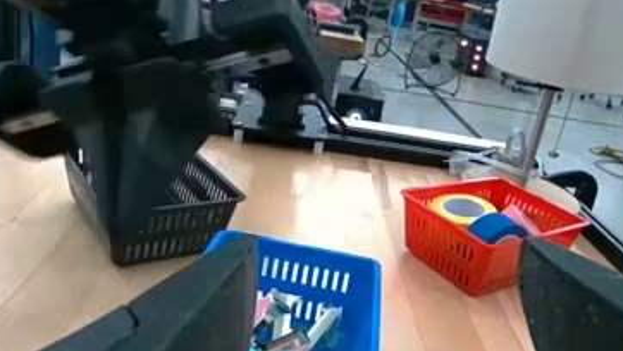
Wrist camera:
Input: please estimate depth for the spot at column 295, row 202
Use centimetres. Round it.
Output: Close to 58cm.
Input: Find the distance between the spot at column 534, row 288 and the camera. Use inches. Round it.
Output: That's 4in.
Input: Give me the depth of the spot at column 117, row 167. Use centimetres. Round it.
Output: Around 26cm.
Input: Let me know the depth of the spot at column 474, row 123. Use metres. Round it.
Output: That's 3.95m.
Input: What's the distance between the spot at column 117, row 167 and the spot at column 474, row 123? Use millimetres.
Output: My estimate is 3916mm.
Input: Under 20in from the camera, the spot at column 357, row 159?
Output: no
